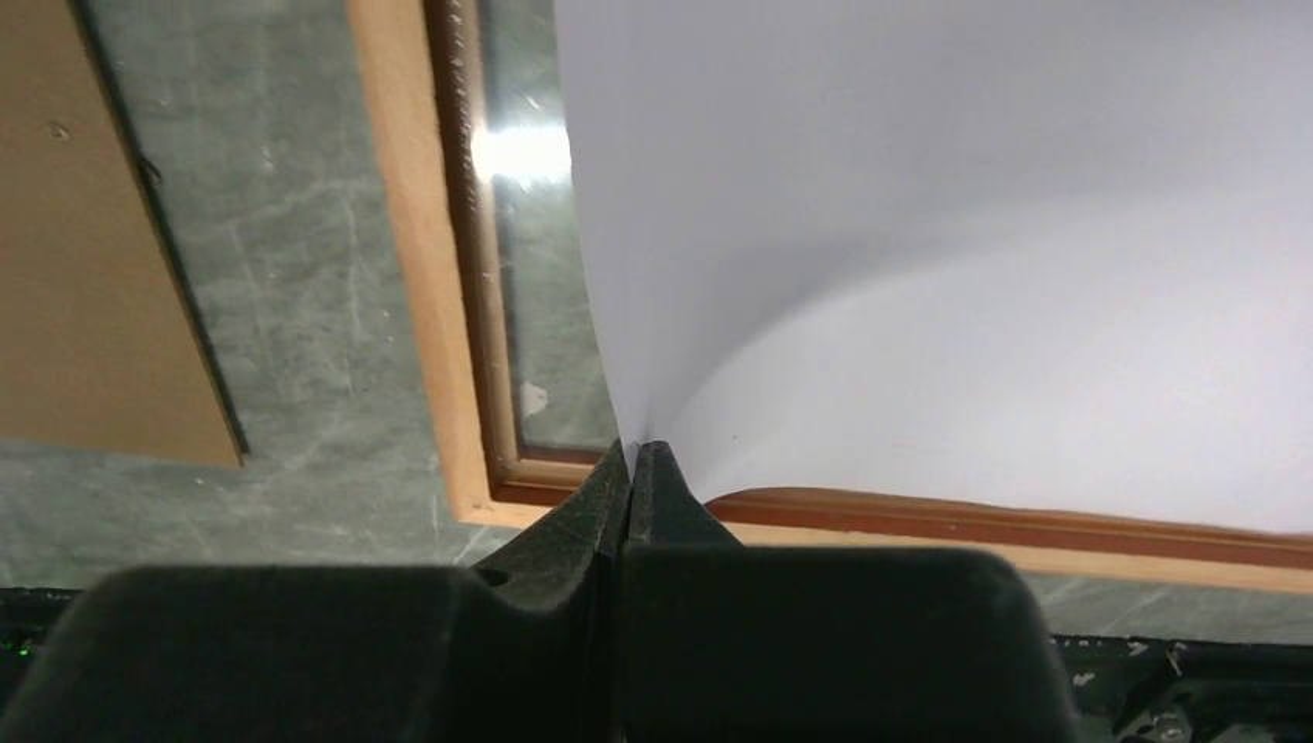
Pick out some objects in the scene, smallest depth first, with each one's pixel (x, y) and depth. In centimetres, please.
1. wooden picture frame: [440, 215], 15.0 cm
2. brown backing board: [99, 349], 19.9 cm

